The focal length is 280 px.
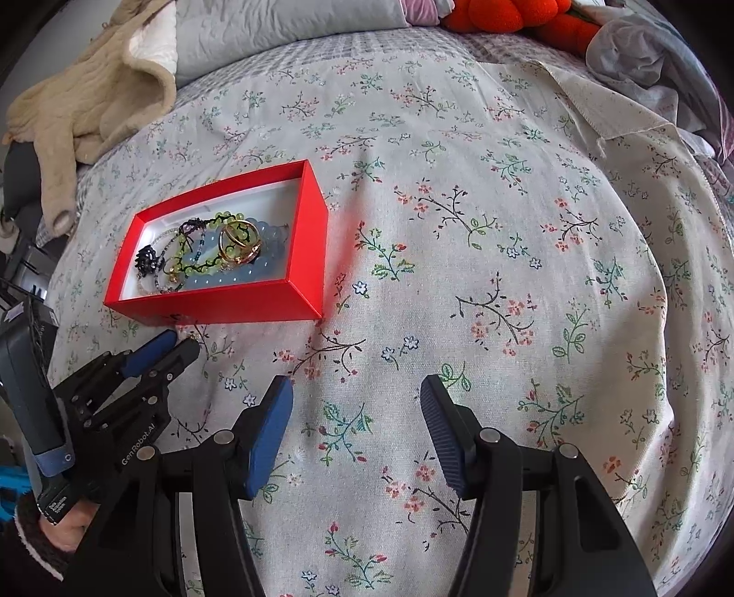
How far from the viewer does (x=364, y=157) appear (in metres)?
0.231

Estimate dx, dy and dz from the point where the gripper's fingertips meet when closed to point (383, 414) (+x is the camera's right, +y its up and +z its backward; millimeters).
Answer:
(13, -23, -24)

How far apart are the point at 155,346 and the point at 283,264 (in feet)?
0.438

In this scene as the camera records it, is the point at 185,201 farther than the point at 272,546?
Yes

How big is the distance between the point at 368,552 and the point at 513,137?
0.379 m

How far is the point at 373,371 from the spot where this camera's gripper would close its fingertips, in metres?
0.037

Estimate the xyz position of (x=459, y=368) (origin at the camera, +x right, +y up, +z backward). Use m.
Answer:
(0.058, -0.033, -0.154)

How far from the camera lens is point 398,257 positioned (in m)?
0.189

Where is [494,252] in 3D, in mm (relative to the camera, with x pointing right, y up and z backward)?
(94, 40, -177)

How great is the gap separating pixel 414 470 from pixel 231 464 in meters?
0.110

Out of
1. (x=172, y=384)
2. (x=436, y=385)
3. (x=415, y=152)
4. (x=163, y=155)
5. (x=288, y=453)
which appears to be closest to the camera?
(x=436, y=385)

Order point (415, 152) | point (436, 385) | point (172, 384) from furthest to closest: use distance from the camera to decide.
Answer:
1. point (415, 152)
2. point (172, 384)
3. point (436, 385)

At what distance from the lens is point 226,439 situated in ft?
0.235

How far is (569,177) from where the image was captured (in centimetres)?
18.0

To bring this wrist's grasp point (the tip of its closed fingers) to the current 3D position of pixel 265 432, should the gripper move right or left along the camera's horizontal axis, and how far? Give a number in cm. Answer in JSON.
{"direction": "left", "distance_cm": 3.1}

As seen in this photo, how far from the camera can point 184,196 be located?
0.186 metres

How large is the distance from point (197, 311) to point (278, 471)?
0.392ft

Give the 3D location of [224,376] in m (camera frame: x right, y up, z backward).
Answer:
(-0.096, -0.046, -0.180)

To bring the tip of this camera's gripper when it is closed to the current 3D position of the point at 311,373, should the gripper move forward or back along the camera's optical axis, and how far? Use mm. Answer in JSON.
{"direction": "forward", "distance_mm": 41}

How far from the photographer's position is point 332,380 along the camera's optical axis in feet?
0.541

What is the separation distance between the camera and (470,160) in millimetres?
210

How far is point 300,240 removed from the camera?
0.151 metres

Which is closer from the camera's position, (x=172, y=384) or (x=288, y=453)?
(x=288, y=453)

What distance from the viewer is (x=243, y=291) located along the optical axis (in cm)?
14.4

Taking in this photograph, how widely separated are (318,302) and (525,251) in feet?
0.486

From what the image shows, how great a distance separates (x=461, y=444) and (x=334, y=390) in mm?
102

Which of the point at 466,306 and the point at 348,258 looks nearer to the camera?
the point at 466,306
